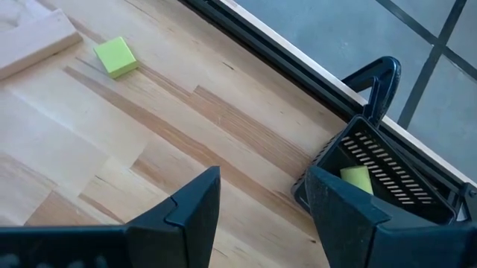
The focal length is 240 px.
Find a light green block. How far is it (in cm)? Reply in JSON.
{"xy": [113, 52], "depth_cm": 24.2}
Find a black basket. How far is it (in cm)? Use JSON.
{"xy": [358, 147], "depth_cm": 27.2}
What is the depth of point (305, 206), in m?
0.231
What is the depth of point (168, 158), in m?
0.251
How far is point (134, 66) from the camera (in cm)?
25.2
